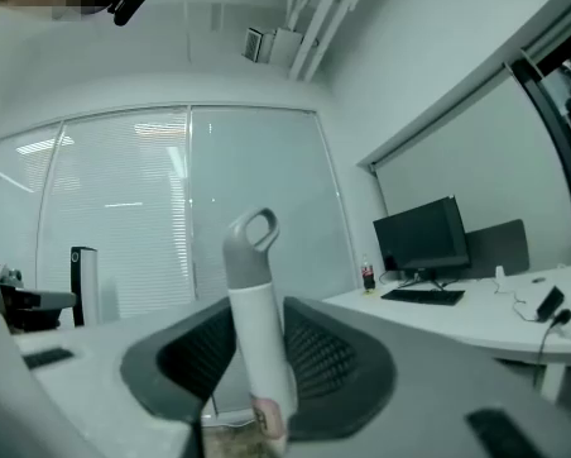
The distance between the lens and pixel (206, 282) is 107.9cm.
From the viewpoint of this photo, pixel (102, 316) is 81.1cm away.
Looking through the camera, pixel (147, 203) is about 100.7cm away.
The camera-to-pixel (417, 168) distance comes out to 119.4cm.
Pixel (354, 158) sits 157.9cm from the camera.
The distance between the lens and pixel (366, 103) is 129.7cm.
